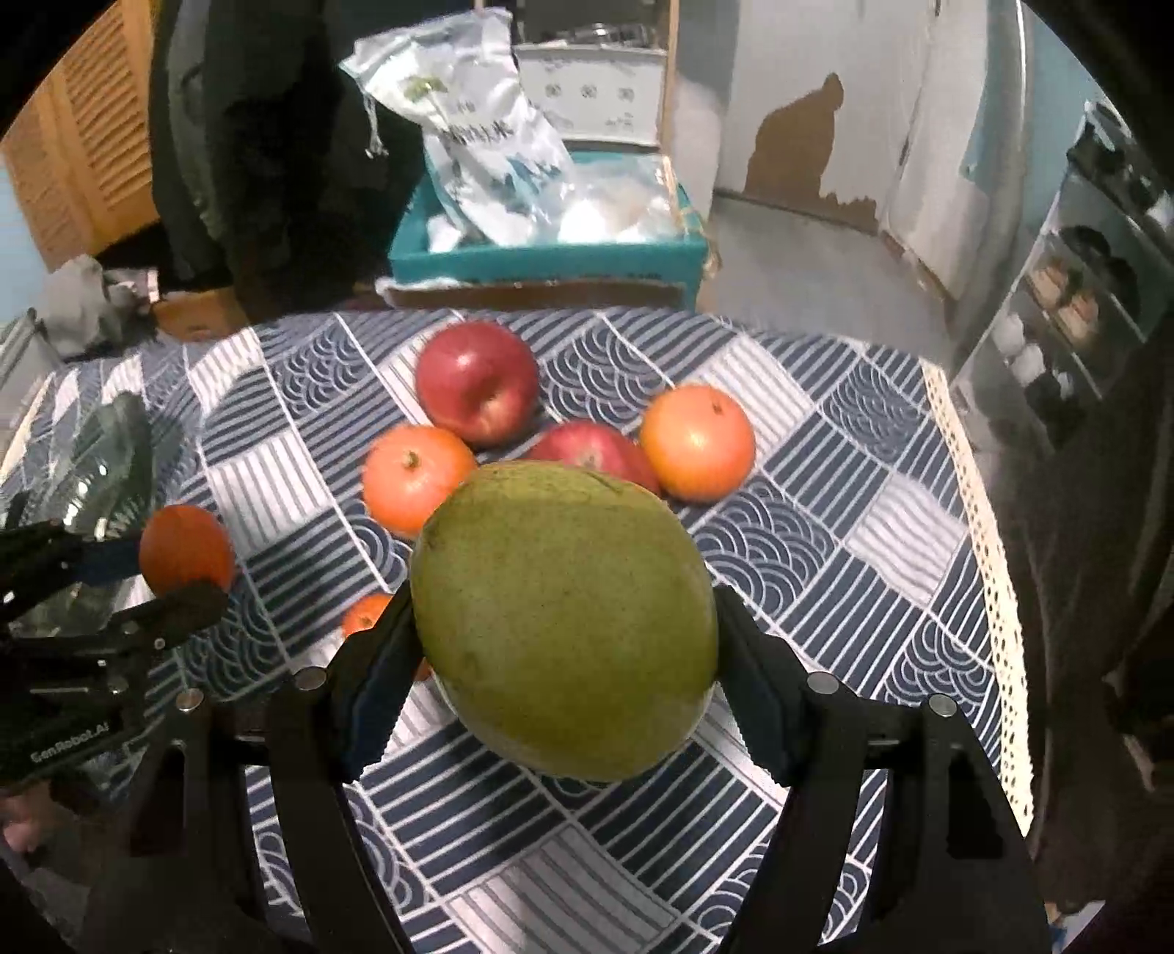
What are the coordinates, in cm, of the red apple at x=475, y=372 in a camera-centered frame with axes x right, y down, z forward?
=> (-4.9, -5.4, 23.0)
